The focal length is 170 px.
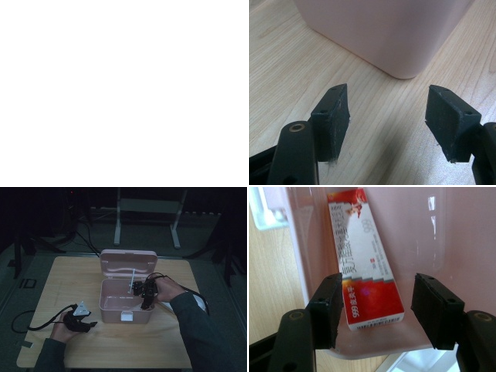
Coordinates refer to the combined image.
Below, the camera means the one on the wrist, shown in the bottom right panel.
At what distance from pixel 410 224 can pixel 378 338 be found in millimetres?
152

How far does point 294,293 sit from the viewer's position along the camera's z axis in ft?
0.72

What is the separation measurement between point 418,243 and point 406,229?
0.02 meters

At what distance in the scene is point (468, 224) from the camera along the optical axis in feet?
0.68

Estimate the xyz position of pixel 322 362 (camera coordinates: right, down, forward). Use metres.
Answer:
(-0.077, 0.129, 0.255)

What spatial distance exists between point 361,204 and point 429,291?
5.17 inches

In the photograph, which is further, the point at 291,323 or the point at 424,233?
the point at 424,233

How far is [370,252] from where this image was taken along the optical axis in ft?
0.53

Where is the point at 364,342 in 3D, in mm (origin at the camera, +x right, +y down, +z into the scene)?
(-6, 45, 121)

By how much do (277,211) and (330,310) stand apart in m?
0.06

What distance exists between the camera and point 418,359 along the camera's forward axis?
275 mm

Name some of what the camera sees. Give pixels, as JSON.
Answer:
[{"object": "box", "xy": [476, 245]}]

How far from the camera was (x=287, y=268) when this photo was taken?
0.21 metres

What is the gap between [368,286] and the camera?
0.15 metres

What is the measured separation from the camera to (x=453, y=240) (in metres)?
0.22

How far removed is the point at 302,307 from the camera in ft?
0.74

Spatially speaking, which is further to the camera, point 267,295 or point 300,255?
point 267,295

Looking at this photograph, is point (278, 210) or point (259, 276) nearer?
point (278, 210)
